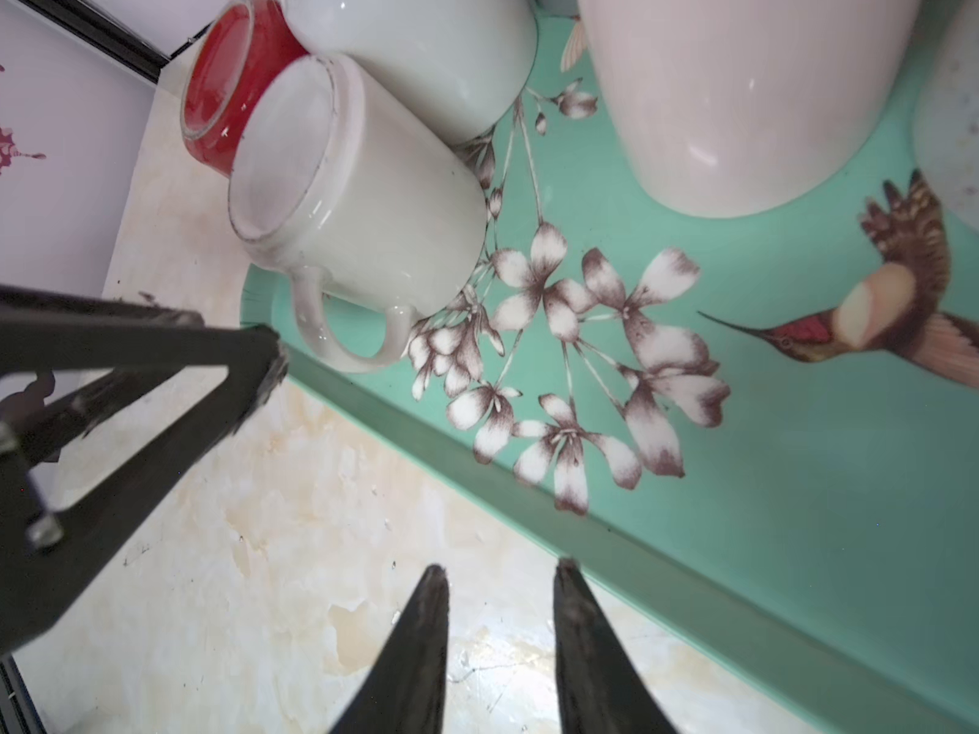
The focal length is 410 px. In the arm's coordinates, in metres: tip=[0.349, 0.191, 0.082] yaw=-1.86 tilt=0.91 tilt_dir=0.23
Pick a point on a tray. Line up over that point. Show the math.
Tray: at (842, 515)
Where the gripper would land: (590, 554)
Gap right in the image ~ 0.072 m
Gap up in the image ~ 0.014 m
Image right, in the arm's axes = (cos(yaw), sin(yaw)) = (cos(-1.86), sin(-1.86)) = (-0.285, -0.958)
Image up, in the arm's axes = (-sin(yaw), cos(yaw)) = (0.958, -0.285)
Move = gap right * image right + gap up * image up = 0.072 * (-0.285, -0.958) + 0.014 * (0.958, -0.285) = (-0.007, -0.073) m
Target = tip + move = (0.349, 0.191) + (-0.007, -0.073) = (0.342, 0.118) m
Length of the move = sqrt((-0.007)**2 + (-0.073)**2) = 0.073 m
Already lined up (within 0.02 m)? 0.073 >= 0.02, so no
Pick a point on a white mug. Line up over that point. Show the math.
White mug: at (357, 205)
Where the gripper would land: (590, 554)
Gap right in the image ~ -0.059 m
Gap up in the image ~ 0.113 m
Image right, in the arm's axes = (cos(yaw), sin(yaw)) = (cos(-1.86), sin(-1.86)) = (-0.285, -0.958)
Image up, in the arm's axes = (-sin(yaw), cos(yaw)) = (0.958, -0.285)
Move = gap right * image right + gap up * image up = -0.059 * (-0.285, -0.958) + 0.113 * (0.958, -0.285) = (0.125, 0.024) m
Target = tip + move = (0.349, 0.191) + (0.125, 0.024) = (0.474, 0.215) m
Length of the move = sqrt(0.125**2 + 0.024**2) = 0.127 m
Already lined up (within 0.02 m)? 0.127 >= 0.02, so no
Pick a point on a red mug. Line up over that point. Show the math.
Red mug: at (251, 47)
Where the gripper would land: (590, 554)
Gap right in the image ~ -0.110 m
Gap up in the image ~ 0.191 m
Image right, in the arm's axes = (cos(yaw), sin(yaw)) = (cos(-1.86), sin(-1.86)) = (-0.285, -0.958)
Image up, in the arm's axes = (-sin(yaw), cos(yaw)) = (0.958, -0.285)
Move = gap right * image right + gap up * image up = -0.110 * (-0.285, -0.958) + 0.191 * (0.958, -0.285) = (0.214, 0.051) m
Target = tip + move = (0.349, 0.191) + (0.214, 0.051) = (0.563, 0.242) m
Length of the move = sqrt(0.214**2 + 0.051**2) = 0.220 m
Already lined up (within 0.02 m)? 0.220 >= 0.02, so no
